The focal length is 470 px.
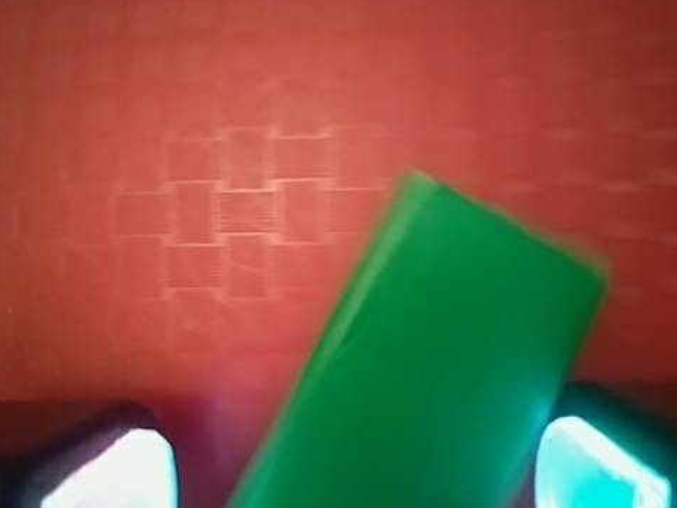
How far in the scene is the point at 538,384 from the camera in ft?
0.232

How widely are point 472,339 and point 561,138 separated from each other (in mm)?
38

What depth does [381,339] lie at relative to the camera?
72 millimetres

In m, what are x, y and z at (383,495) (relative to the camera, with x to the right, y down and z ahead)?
(0.007, 0.037, 0.070)

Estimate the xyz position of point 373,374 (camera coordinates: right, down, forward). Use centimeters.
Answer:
(0.5, 1.8, 7.2)

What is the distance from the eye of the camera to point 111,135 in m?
0.082

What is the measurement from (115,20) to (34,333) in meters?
0.059

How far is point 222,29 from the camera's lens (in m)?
0.083

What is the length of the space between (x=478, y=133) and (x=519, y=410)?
4.6 centimetres

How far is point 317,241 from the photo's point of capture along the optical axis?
8.0cm

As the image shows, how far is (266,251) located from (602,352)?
0.059 m

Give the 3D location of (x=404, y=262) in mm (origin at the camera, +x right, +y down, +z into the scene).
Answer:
(10, 1, 73)

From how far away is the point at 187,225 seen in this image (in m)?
0.081

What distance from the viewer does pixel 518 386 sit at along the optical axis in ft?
0.233

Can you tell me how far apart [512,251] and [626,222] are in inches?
0.90

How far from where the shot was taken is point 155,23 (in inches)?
3.28

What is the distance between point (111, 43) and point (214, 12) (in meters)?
0.020

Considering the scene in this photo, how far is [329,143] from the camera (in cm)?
8.1
